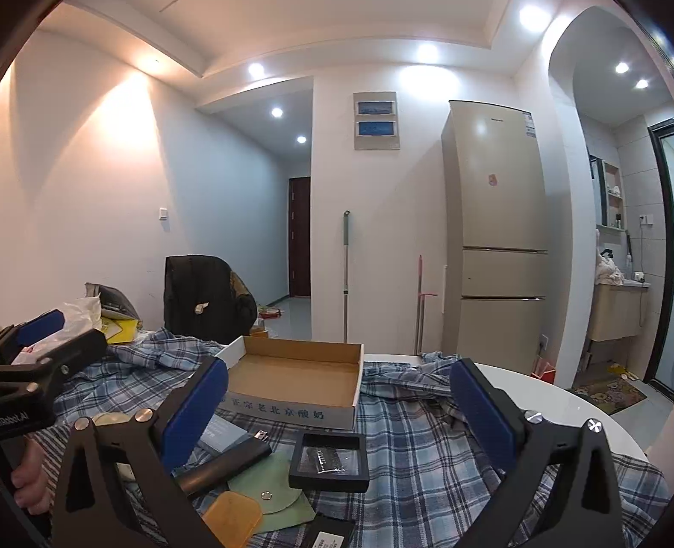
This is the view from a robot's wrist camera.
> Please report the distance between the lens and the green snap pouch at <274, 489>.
approx. 17.7 cm
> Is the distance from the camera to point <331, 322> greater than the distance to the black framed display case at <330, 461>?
yes
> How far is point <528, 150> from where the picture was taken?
approx. 103.0 cm
